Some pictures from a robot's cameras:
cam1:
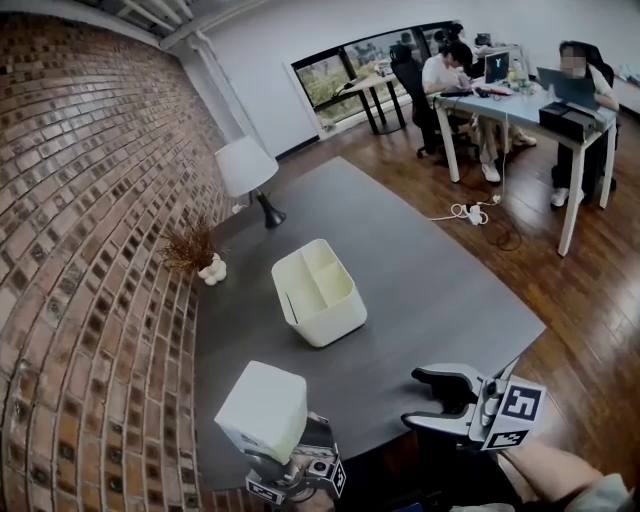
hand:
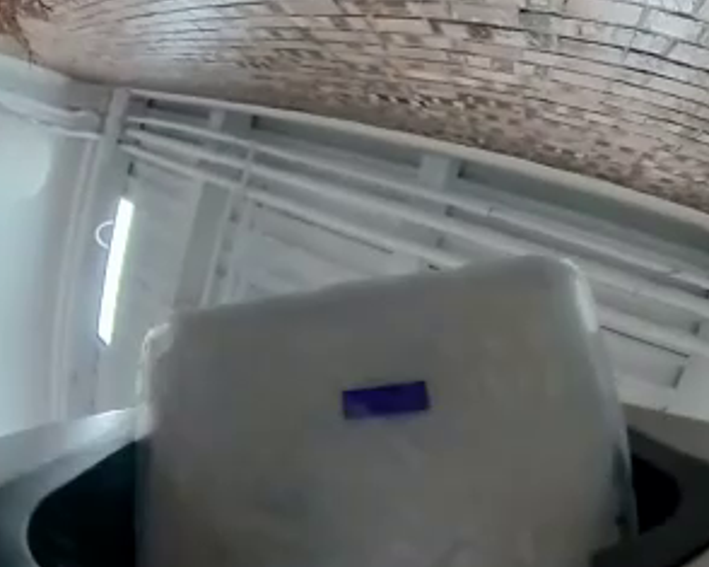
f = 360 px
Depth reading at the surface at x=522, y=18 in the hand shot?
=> 17.9 in.
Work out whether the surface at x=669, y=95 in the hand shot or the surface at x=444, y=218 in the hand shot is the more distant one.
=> The surface at x=444, y=218 in the hand shot.
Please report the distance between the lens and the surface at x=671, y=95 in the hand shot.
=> 19.1 in.
